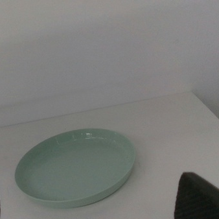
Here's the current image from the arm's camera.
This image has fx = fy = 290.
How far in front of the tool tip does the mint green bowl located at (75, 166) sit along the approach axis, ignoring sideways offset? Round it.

0.30 m

